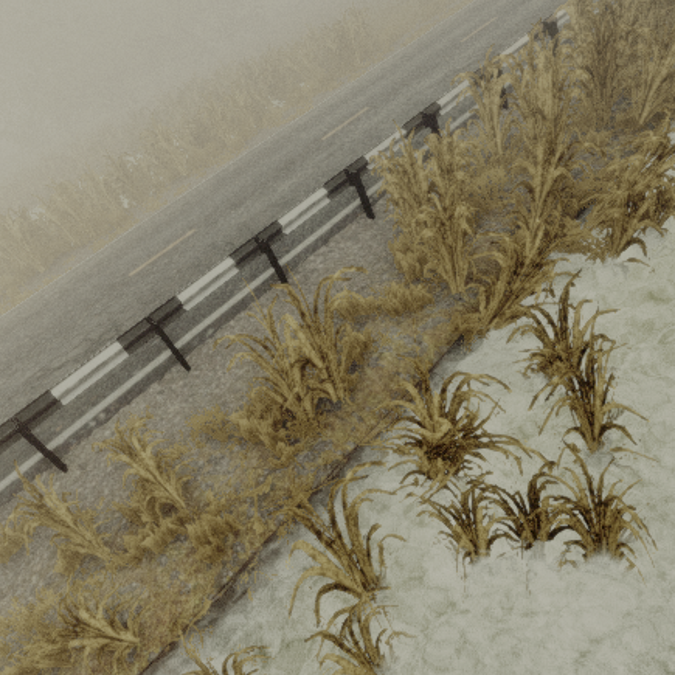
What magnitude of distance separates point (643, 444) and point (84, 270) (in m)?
11.9

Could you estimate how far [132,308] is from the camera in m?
8.92

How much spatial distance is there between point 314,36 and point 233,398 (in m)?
21.8

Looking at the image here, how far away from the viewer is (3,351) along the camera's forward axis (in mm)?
9685

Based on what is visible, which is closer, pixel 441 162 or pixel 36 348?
pixel 441 162

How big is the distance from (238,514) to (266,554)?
473 millimetres

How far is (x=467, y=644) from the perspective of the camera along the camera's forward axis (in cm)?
404

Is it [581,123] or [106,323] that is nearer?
[581,123]

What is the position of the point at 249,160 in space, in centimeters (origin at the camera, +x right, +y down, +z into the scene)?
(-255, -503, 1390)

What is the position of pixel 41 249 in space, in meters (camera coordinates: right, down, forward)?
(-8.84, -2.64, 14.25)

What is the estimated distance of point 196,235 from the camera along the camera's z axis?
10583 millimetres

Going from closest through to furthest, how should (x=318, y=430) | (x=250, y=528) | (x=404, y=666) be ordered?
1. (x=404, y=666)
2. (x=250, y=528)
3. (x=318, y=430)

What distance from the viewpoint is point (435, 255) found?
19.6ft

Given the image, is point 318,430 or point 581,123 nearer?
point 318,430

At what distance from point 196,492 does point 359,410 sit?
76.3 inches

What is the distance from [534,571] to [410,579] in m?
1.13

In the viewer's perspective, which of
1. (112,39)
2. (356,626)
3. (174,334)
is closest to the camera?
(356,626)

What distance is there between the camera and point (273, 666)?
170 inches

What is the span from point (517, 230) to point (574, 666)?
4.95m

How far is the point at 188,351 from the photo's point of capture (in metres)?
7.37

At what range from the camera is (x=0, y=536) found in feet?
17.7

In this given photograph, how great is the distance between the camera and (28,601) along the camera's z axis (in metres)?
4.92

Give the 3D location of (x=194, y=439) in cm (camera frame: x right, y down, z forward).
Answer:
(-172, 122, 588)
